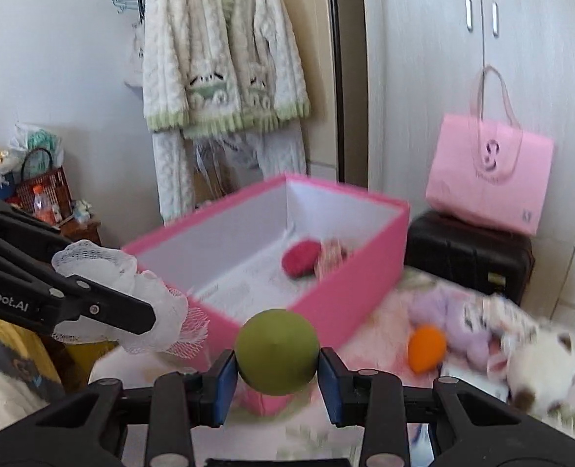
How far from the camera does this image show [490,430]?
0.189 ft

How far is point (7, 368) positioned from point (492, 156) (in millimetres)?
1324

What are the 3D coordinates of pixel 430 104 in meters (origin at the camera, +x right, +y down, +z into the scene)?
(0.410, -0.380, 0.956)

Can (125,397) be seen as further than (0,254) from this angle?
No

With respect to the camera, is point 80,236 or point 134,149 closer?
point 80,236

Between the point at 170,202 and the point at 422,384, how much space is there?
0.990m

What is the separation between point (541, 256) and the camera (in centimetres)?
90.5

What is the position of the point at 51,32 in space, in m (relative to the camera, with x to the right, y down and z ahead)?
(-0.928, -0.853, 1.081)

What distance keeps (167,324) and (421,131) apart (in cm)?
100.0

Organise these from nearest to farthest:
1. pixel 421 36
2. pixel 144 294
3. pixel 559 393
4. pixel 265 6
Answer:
1. pixel 144 294
2. pixel 559 393
3. pixel 421 36
4. pixel 265 6

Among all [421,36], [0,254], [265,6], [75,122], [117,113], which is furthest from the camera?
[117,113]

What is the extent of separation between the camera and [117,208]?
1550 millimetres

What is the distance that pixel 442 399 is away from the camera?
0.077 metres

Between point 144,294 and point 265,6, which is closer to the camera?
point 144,294

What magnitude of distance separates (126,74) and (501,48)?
1424 mm

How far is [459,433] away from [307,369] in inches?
2.88

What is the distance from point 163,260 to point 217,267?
94 millimetres

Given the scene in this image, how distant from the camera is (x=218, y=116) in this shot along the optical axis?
3.443ft

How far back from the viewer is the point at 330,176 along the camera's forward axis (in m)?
1.397

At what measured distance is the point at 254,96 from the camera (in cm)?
113.1

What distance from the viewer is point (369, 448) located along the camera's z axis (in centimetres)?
5.9

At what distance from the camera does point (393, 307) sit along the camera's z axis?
1.412 ft

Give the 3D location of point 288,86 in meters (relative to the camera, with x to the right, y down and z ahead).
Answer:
(0.007, -0.495, 1.153)
